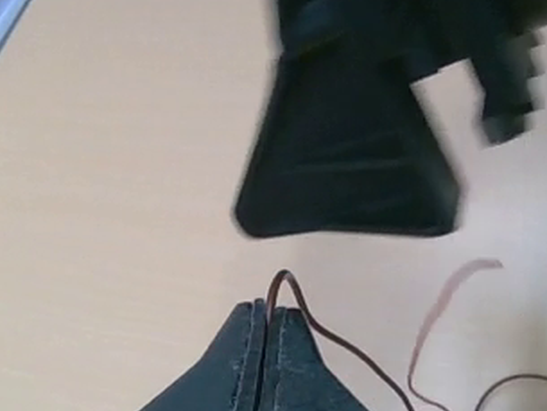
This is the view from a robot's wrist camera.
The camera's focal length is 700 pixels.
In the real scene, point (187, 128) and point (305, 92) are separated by 33.7cm, point to point.
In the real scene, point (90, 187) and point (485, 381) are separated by 31.3cm, point to point.
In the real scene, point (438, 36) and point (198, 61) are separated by 39.4cm, point to point.
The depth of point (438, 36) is 17.4cm.
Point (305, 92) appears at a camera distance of 18.7cm.
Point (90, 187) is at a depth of 51.9cm.
